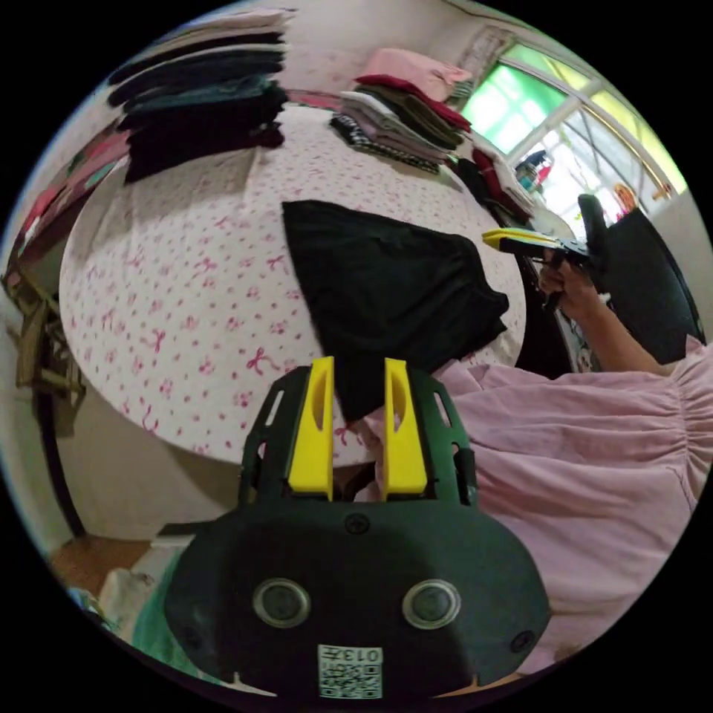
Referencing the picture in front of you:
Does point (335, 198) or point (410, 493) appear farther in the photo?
point (335, 198)

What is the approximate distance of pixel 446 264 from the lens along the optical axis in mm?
370

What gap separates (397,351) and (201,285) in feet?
0.97

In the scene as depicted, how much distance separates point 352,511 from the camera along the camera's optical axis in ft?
0.16

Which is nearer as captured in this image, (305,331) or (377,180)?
(305,331)

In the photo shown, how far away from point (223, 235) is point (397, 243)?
0.32m

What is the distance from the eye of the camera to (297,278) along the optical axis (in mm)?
282

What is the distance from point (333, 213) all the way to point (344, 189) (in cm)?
15.0

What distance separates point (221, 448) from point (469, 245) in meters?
0.55

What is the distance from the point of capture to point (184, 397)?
191 millimetres

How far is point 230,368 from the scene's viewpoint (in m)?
0.22

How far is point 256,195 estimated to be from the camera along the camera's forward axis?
30.0 centimetres

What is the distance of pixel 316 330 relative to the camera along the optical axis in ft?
0.90

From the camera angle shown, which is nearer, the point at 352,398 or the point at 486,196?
the point at 352,398

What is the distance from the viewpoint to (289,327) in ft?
0.85

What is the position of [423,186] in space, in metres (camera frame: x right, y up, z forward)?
(0.224, 0.603, 0.546)

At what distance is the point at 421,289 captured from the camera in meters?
0.35

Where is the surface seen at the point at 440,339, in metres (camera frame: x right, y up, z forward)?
(0.139, 0.041, 0.337)

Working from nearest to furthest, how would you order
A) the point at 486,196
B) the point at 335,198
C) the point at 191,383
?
the point at 191,383 → the point at 335,198 → the point at 486,196

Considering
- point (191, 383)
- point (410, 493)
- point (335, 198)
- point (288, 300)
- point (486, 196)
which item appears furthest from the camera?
point (486, 196)

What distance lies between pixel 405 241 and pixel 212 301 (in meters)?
0.36

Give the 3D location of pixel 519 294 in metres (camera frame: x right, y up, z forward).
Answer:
(0.547, 0.233, 0.564)

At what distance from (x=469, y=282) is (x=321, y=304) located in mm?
305
